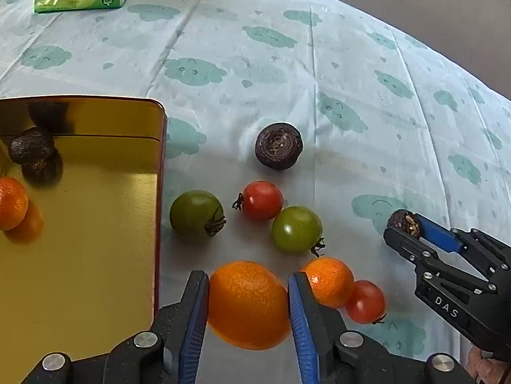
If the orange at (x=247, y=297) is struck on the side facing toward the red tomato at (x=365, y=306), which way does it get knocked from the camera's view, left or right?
Left.

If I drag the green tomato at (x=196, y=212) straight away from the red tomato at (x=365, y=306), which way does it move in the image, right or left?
Left.

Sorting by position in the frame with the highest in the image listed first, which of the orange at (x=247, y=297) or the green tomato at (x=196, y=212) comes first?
The green tomato.

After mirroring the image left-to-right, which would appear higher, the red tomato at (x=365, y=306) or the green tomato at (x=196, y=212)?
The green tomato.

